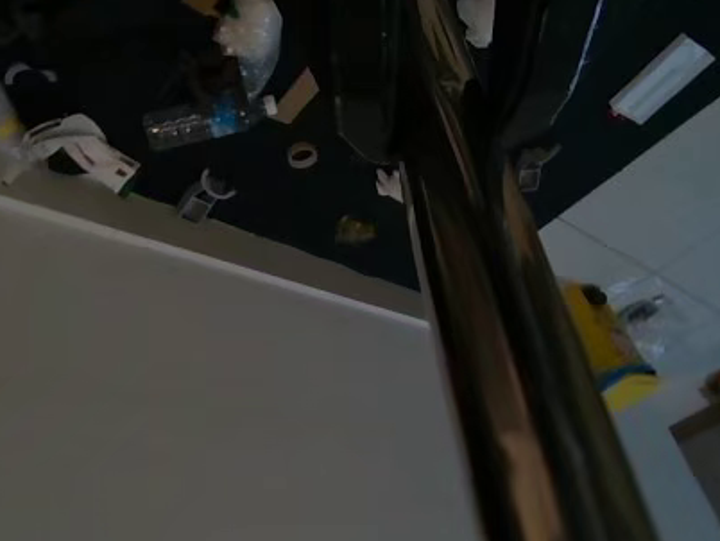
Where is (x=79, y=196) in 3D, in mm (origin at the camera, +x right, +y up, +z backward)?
(-378, 101, -959)

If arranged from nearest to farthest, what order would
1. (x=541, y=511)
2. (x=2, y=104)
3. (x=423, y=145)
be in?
(x=541, y=511), (x=423, y=145), (x=2, y=104)

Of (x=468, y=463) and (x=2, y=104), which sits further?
(x=2, y=104)

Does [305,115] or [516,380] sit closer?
[516,380]

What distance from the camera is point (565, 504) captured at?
71 millimetres

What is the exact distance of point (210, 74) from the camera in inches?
33.45

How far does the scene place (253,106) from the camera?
92.6cm

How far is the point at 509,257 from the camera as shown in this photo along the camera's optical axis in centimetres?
8.2

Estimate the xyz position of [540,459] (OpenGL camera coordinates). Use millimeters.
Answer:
(18, -19, -73)

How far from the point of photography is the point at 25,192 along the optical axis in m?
0.903

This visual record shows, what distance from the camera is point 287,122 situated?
99.9 centimetres

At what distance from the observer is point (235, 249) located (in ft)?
3.689

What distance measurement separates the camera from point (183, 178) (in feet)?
3.371

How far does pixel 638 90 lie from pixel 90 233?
86.6 centimetres

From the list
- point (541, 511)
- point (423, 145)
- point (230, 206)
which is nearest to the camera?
point (541, 511)

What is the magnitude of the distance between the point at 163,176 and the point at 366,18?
0.992m

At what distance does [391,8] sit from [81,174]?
0.989 m

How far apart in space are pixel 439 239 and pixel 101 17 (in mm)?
816

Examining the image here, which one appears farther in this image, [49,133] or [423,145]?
[49,133]

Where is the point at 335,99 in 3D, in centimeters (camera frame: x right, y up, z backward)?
(-0.3, 2.1, -8.8)

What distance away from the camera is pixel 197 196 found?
1.047 m

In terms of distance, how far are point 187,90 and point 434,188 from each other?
0.847 meters
